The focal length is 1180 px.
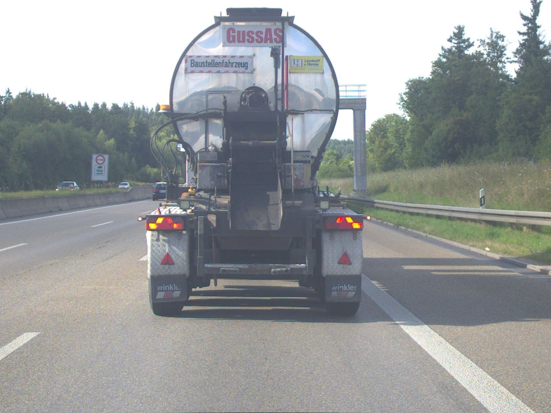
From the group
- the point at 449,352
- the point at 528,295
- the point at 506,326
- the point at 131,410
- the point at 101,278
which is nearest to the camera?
the point at 131,410

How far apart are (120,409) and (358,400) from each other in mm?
1677

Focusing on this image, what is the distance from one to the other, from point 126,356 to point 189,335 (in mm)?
1561

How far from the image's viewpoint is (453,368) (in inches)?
389

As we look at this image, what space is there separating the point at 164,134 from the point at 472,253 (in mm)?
14553

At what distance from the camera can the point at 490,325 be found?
12.9 m

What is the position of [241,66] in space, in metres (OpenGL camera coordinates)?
(-0.39, 1.61, -13.66)

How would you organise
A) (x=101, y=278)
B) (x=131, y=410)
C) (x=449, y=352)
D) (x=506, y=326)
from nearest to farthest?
(x=131, y=410)
(x=449, y=352)
(x=506, y=326)
(x=101, y=278)

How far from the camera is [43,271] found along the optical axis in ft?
66.4

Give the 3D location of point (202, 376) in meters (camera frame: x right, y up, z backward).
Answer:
(-0.58, -1.34, -9.37)

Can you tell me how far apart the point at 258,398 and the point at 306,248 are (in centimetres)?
514

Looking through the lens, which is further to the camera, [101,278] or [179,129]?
[101,278]

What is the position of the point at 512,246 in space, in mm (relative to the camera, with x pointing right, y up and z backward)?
(5293, -893, -26403)

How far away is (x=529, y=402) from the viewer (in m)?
8.41

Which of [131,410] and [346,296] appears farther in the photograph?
[346,296]

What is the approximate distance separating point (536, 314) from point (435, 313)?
1.18 metres

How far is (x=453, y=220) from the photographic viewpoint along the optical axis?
128 feet

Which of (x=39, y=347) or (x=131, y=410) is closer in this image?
(x=131, y=410)

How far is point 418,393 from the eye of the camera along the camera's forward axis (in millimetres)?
8737

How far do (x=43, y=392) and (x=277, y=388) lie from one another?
173 centimetres

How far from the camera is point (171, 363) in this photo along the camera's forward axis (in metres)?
9.94

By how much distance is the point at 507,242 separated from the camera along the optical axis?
91.0 ft

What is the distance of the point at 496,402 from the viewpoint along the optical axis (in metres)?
8.34
